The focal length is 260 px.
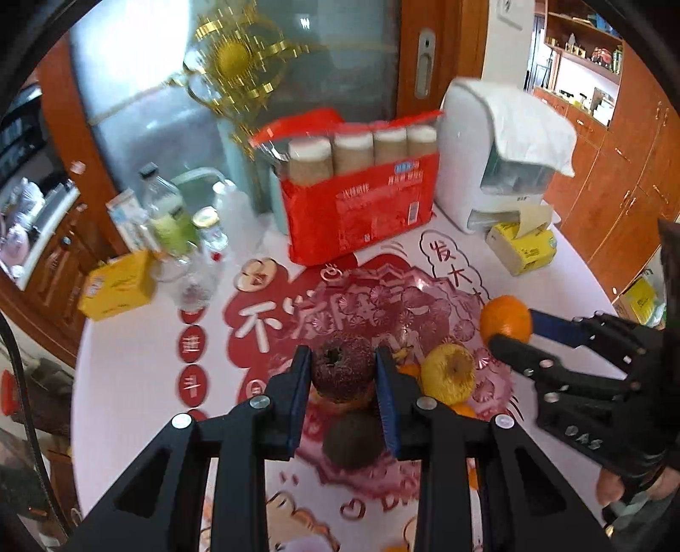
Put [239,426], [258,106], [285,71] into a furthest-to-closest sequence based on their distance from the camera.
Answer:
[258,106] > [285,71] > [239,426]

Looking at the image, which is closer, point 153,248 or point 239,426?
point 239,426

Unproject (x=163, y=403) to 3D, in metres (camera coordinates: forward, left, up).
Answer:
(0.284, 0.249, -0.164)

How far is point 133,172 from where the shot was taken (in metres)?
0.362

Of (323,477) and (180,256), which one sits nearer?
(323,477)

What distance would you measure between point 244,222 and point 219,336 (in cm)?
19.1

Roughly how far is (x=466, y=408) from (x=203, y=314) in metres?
0.384

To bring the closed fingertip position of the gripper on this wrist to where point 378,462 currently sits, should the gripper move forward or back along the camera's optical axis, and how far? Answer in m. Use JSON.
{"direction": "forward", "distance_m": 0.120}

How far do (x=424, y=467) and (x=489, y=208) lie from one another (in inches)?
18.16

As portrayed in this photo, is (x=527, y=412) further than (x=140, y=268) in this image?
No

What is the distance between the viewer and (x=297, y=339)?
0.348 m

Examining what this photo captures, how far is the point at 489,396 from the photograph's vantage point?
9.56 inches

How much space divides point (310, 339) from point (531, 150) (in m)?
0.454

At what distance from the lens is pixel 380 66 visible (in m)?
0.349

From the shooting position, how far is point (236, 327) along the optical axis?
0.361 metres

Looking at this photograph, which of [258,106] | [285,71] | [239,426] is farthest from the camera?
[258,106]

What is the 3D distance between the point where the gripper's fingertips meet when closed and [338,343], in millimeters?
17

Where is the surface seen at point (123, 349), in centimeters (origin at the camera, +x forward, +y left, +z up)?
(32.8, 36.9, -10.6)

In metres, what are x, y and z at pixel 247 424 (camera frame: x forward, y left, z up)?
(0.067, 0.027, -0.041)

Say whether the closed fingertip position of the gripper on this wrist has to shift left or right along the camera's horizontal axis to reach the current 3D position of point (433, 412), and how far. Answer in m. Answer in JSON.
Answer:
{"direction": "right", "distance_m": 0.030}

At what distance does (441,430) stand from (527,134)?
446mm

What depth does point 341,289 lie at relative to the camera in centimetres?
37.7

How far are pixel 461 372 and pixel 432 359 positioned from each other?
0.115 feet

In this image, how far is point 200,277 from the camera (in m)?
0.378

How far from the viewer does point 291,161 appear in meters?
0.292

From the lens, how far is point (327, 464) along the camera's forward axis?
0.251 metres

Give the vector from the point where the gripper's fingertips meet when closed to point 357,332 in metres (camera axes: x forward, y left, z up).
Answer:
(0.214, -0.026, -0.024)
